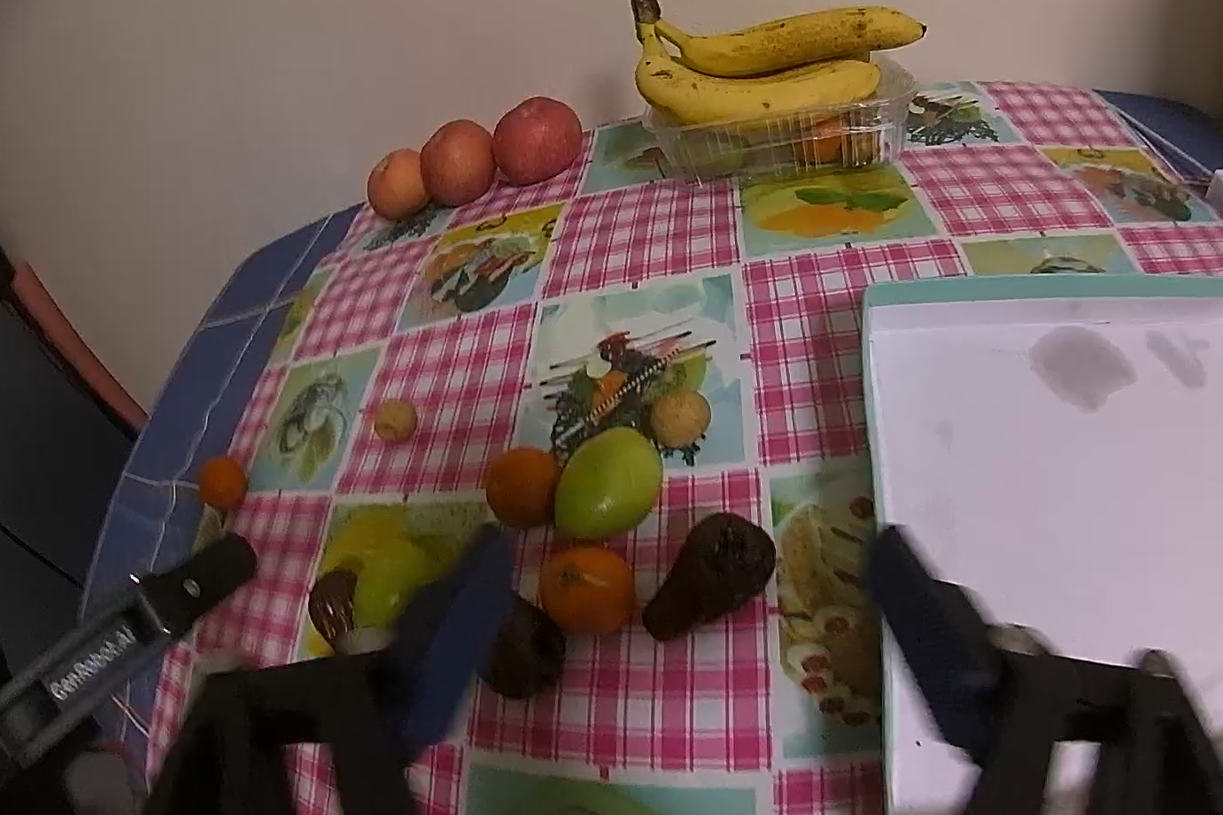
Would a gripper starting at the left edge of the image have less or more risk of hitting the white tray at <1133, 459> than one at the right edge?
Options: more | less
less
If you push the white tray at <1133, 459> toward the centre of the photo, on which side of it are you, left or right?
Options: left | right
right
